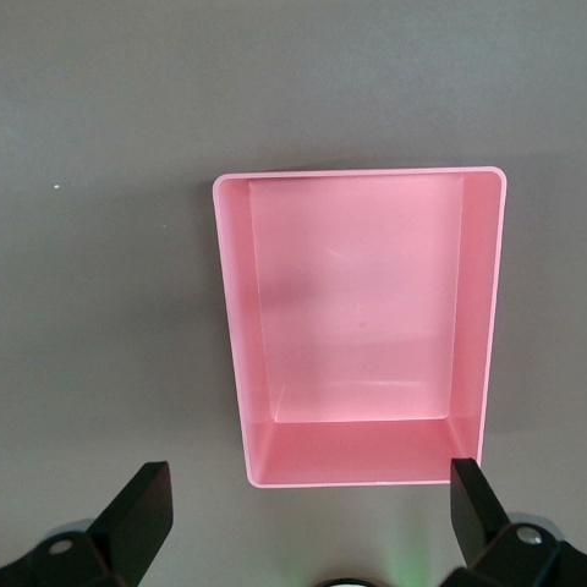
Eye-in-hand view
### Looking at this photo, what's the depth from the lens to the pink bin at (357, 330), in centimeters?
53.9 cm

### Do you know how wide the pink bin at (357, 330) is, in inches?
9.5 in

